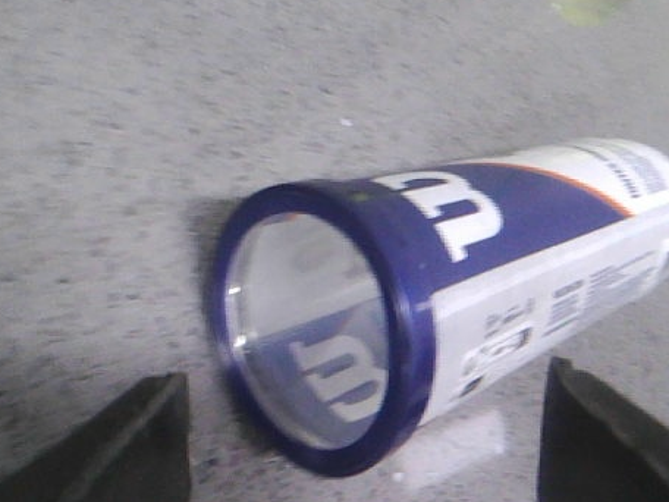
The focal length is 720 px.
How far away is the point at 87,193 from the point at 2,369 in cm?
5.3

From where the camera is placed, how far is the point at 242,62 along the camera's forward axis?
25.7cm

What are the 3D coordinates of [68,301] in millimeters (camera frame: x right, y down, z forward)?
(-69, 13, 192)

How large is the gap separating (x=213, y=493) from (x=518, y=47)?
0.959ft

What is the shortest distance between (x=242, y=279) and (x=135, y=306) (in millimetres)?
32

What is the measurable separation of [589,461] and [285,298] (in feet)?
0.48

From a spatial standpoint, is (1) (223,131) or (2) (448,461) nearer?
(1) (223,131)

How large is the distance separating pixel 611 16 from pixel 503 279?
36.5 cm

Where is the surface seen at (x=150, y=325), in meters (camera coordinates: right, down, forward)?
(-0.052, 0.021, 0.205)

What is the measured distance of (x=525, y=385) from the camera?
308 millimetres

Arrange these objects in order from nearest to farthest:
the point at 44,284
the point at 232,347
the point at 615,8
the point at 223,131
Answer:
the point at 44,284
the point at 232,347
the point at 223,131
the point at 615,8

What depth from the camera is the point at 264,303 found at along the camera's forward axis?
0.736 feet

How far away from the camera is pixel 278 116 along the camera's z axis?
0.26m

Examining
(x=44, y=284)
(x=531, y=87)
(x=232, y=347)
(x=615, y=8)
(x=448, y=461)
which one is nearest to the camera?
(x=44, y=284)

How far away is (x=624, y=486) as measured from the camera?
8.5 centimetres

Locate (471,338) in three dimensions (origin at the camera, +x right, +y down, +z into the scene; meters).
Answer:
(0.035, 0.022, 0.183)

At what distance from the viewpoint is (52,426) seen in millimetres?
181

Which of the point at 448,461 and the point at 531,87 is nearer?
the point at 448,461

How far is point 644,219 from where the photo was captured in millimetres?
259

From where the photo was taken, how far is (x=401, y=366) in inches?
6.51

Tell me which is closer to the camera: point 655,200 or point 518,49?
point 655,200

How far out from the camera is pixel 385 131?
29.7 centimetres

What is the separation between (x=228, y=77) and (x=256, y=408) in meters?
0.11
